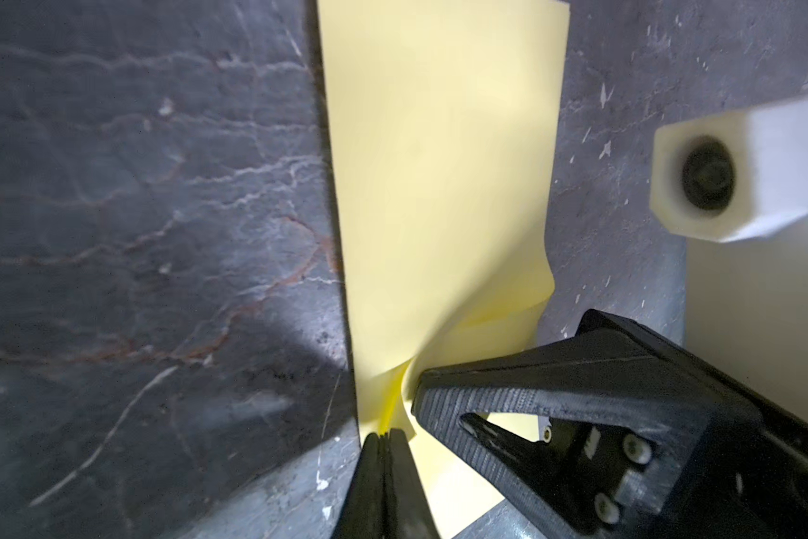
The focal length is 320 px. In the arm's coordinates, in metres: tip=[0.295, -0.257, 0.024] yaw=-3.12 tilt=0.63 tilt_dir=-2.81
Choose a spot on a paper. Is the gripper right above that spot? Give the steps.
Paper: at (438, 198)
Going straight down, the gripper lands at: (358, 427)
Error right in the picture ≈ 0.026 m
Error up in the picture ≈ 0.067 m
Picture right, in the arm's axes = (cos(yaw), sin(yaw)) = (cos(-3.12), sin(-3.12)) = (-1.000, -0.022)
Picture up, in the arm's axes = (-sin(yaw), cos(yaw)) = (0.022, -1.000)
Move = error right · picture right + error up · picture up = 0.026 · (-1.000, -0.022) + 0.067 · (0.022, -1.000) = (-0.025, -0.068) m
New position = tip + move = (0.295, -0.257) + (-0.025, -0.068) = (0.270, -0.325) m
Distance to move = √((-0.025)² + (-0.068)²) = 0.072 m
Lined up (within 0.02 m)? 0.072 ≥ 0.02, so no
